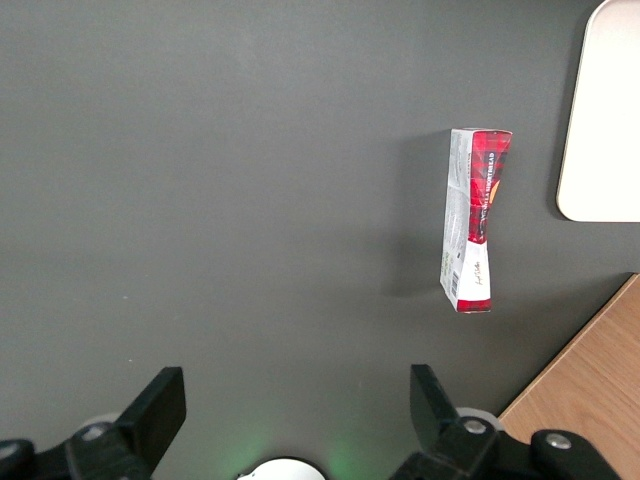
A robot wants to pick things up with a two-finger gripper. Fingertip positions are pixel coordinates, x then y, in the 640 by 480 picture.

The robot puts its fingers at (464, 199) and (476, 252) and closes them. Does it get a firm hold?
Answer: No

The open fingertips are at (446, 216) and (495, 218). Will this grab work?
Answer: Yes

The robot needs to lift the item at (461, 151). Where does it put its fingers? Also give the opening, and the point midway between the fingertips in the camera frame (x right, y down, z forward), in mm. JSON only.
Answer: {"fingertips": [[441, 226], [499, 226]], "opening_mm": 67, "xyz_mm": [173, -22, 453]}

